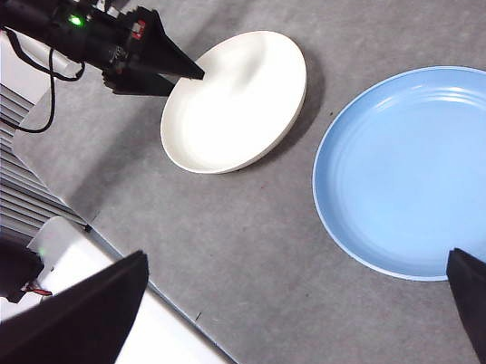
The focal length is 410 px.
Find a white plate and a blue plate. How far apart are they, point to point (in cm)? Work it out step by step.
White plate: pixel (227, 119), depth ~ 50.1 cm
Blue plate: pixel (440, 161), depth ~ 36.0 cm
Offset across the image ~ 21.8 cm
Depth offset = 50.1 - 36.0 = 14.1 cm
Total distance = sqrt(offset across the image**2 + depth offset**2) = sqrt(21.8**2 + 14.1**2) = 26.0 cm
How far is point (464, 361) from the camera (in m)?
0.292
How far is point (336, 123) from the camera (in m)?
0.401
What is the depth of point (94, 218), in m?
0.523
